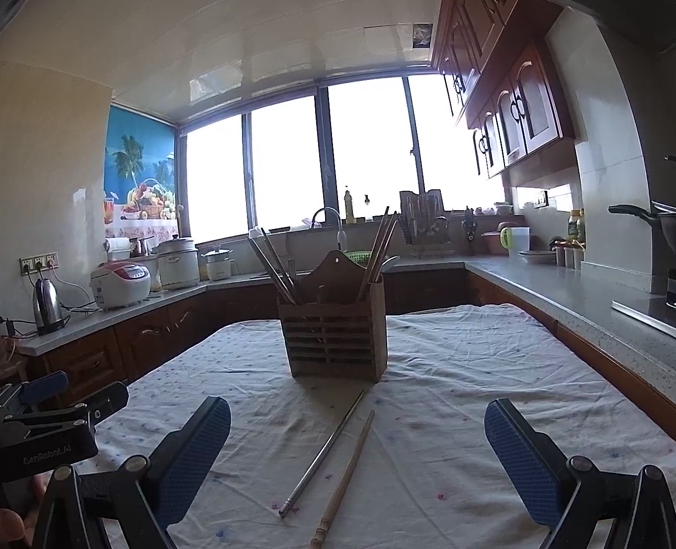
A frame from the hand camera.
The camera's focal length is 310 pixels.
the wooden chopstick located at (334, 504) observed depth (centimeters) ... 19.0
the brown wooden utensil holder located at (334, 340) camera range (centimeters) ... 43.4
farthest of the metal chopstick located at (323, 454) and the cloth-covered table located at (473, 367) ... cloth-covered table
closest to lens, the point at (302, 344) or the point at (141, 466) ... point at (141, 466)
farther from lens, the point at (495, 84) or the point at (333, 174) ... point at (333, 174)
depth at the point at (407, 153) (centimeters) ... 213.5
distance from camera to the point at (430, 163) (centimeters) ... 211.1
